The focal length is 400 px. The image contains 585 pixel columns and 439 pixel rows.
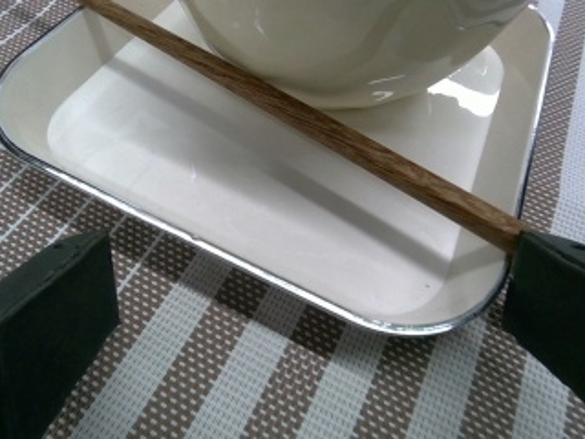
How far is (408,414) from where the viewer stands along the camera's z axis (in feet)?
0.31

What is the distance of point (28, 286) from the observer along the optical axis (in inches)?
2.36

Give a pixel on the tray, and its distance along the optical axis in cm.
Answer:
[116,145], 12.5 cm

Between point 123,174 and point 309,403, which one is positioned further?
point 123,174

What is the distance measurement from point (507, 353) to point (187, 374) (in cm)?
8.2

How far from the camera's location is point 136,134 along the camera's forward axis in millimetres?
128

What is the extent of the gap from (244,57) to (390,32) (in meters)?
0.04

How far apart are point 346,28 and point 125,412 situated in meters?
0.10

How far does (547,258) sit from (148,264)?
0.308 feet

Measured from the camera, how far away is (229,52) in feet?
0.36

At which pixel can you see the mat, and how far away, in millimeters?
(253, 364), 98 millimeters

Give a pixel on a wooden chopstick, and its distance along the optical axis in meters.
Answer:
(326,132), 0.106 meters

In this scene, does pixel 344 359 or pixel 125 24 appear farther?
pixel 125 24

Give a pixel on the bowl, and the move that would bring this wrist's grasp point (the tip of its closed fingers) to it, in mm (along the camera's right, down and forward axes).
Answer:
(344,46), offset (9, -49, -20)

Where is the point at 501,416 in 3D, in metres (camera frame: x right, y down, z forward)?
(0.050, 0.047, 0.097)

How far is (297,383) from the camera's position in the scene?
0.318ft

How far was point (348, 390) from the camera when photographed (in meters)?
0.10

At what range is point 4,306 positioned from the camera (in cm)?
5.5

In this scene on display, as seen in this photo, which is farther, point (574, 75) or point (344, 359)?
point (574, 75)

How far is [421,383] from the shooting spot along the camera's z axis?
100mm

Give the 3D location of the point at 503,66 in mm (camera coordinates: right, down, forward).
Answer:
(82, -59, 158)
